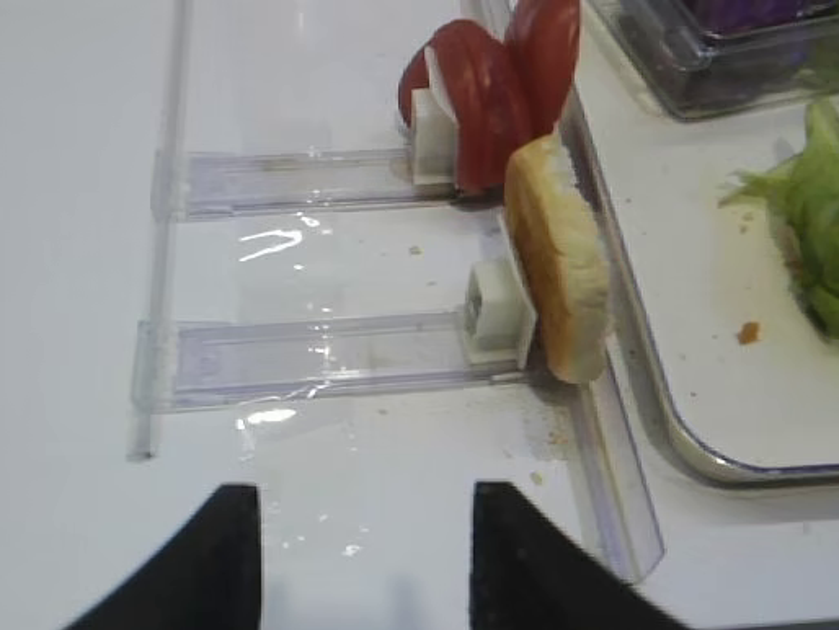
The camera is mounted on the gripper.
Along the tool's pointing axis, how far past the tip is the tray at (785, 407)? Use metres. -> Approx. 0.178 metres.
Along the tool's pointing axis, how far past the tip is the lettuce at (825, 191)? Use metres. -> Approx. 0.232 metres.
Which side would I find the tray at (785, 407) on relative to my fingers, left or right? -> Right.
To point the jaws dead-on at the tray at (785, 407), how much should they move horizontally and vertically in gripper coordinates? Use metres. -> 0.165 metres right and 0.062 metres down.
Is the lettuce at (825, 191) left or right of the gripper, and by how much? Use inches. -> 7.6 inches right.
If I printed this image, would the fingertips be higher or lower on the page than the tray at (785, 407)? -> Lower.
